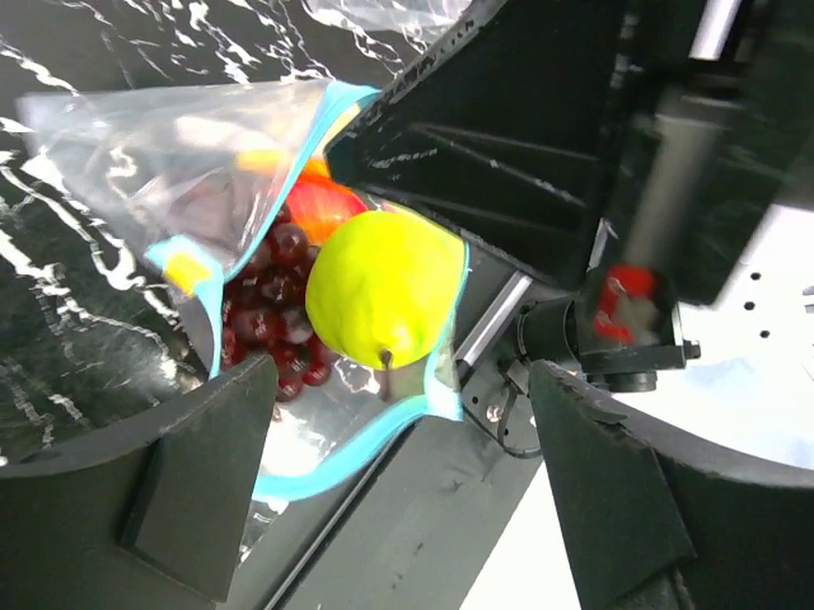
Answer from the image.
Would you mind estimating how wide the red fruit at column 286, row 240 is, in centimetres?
That'd be about 1.9 cm.
